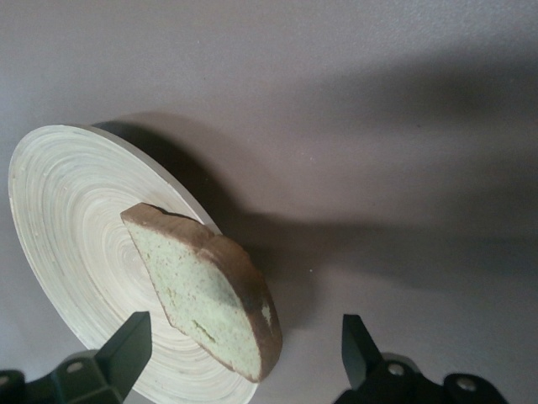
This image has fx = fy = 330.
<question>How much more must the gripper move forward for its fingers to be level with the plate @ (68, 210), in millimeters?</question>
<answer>164 mm</answer>
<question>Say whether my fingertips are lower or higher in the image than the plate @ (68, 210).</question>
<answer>lower</answer>
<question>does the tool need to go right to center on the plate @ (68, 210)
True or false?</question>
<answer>false</answer>
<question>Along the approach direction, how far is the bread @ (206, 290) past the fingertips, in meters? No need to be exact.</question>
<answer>0.04 m</answer>
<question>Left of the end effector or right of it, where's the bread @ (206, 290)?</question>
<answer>left</answer>
